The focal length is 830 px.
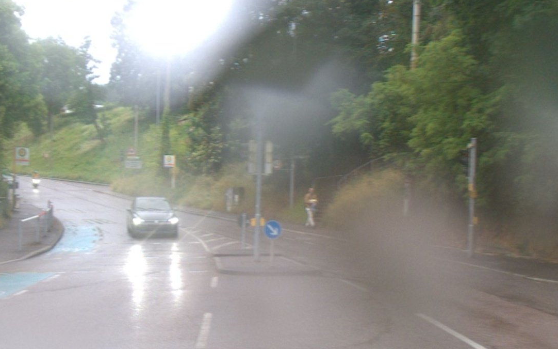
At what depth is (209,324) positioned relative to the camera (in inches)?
431

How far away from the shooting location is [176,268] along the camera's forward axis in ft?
65.3

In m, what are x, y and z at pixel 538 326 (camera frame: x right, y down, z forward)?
(3.47, 1.96, 11.49)

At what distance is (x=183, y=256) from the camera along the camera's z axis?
23.3m

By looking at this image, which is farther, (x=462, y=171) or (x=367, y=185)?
(x=367, y=185)

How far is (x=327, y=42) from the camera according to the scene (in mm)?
44308

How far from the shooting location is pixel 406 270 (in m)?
20.5

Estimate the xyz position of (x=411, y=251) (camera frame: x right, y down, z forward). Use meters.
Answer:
(4.12, 2.31, 26.42)

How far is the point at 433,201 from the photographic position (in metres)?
32.8

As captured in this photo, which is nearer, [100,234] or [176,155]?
[100,234]

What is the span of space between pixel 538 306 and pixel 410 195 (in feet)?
64.4

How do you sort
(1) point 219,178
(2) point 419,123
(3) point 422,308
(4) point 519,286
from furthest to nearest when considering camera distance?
(1) point 219,178 > (2) point 419,123 > (4) point 519,286 > (3) point 422,308

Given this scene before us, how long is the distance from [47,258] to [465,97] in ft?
42.8

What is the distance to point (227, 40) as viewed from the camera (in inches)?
1751

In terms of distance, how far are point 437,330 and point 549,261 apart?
12.4 meters

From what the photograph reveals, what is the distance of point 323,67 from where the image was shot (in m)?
42.7

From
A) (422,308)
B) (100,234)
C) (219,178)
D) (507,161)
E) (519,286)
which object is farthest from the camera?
(219,178)

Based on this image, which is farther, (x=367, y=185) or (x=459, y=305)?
(x=367, y=185)

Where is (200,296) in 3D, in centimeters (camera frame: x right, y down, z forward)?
(-132, 197, 1398)

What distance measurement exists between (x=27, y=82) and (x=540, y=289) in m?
28.1

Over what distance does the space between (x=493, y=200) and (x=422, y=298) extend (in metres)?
13.7

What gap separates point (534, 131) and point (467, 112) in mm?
3970

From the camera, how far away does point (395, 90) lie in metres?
31.9
